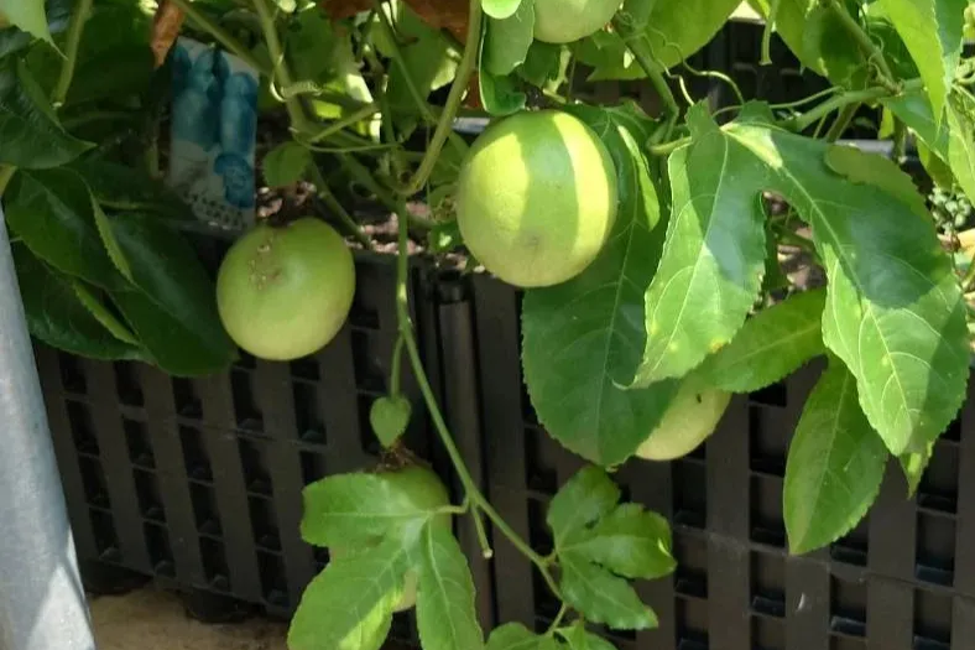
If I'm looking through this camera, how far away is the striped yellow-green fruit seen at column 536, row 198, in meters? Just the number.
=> 0.828
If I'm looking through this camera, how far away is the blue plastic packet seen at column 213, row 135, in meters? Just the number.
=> 1.059
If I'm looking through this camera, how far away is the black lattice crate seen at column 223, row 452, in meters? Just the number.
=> 1.066
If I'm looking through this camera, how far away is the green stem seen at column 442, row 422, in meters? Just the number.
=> 0.960
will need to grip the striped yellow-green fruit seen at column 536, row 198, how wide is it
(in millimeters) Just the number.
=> 61
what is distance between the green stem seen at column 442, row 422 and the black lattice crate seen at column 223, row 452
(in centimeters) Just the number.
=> 16.0
